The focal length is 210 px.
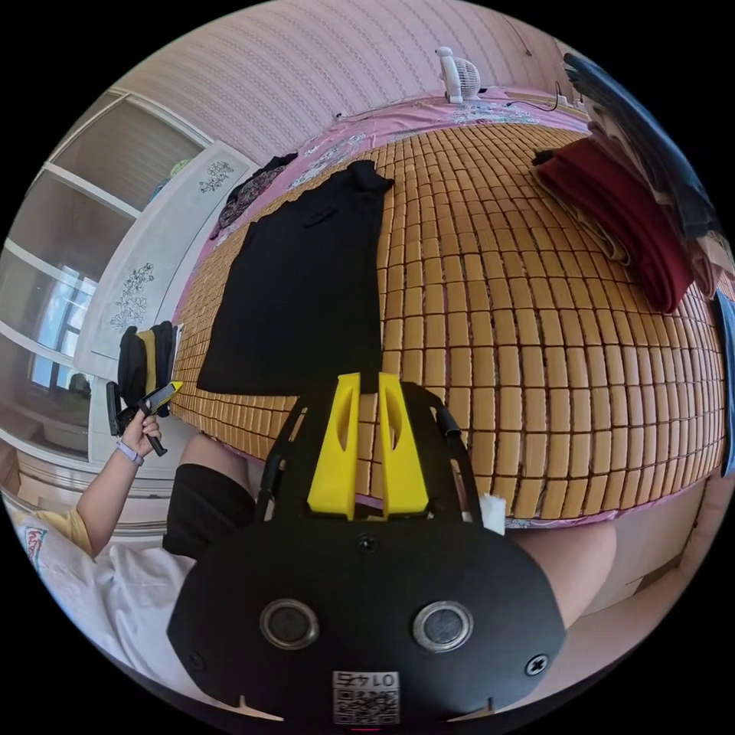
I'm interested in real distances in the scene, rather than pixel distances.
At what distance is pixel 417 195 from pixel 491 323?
1.086ft

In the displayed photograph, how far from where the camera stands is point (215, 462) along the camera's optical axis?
45.8 cm

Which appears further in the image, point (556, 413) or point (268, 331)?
point (268, 331)

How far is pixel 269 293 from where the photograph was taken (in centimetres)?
45.8

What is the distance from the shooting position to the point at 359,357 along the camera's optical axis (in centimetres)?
30.0

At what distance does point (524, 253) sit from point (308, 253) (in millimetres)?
420

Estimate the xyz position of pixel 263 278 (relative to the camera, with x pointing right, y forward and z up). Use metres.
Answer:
(-0.277, 0.492, 0.252)

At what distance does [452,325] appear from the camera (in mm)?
252

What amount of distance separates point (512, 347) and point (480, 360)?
42 millimetres

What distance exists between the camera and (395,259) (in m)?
0.319

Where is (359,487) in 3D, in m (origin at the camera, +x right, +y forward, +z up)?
(-0.012, 0.253, -0.144)

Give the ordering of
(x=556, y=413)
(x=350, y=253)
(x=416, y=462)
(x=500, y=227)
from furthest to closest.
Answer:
(x=350, y=253) > (x=500, y=227) > (x=556, y=413) > (x=416, y=462)

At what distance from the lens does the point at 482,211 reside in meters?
0.268

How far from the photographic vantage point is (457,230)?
0.915ft

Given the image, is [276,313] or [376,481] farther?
[276,313]

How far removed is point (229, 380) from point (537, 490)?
1.962 feet

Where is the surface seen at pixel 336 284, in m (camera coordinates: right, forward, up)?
(-0.058, 0.360, 0.160)

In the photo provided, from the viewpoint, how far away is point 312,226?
0.465m

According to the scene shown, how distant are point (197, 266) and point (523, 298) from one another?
181.6 cm

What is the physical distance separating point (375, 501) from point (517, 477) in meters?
0.173

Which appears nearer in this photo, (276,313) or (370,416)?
(370,416)

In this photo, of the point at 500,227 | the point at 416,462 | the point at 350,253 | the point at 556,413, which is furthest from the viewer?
the point at 350,253

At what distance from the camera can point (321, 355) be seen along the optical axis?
33.2 centimetres
